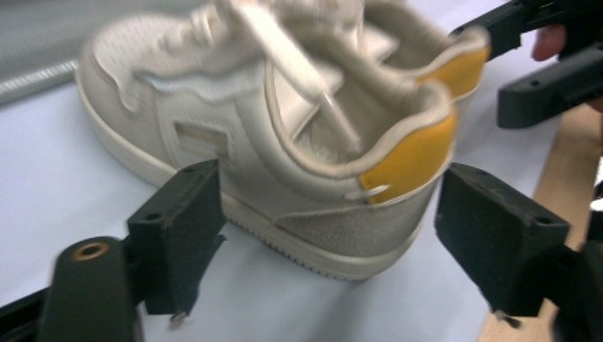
Operator: Need the farther of the spot at pixel (488,73) and the spot at pixel (524,120) from the camera.
Robot: spot at pixel (488,73)
Operator: In the actual world, the spot at pixel (524,120) is how far from the spot at pixel (387,264)? Report lengths in inches.
Robot: 3.3
Operator: So how far away from us is the spot at pixel (228,295) in this picture? Report lengths in inches.
Robot: 4.4
Operator: How far is it from the spot at pixel (488,73) over to the spot at pixel (187,220)? Report lengths in inches.
Robot: 10.7
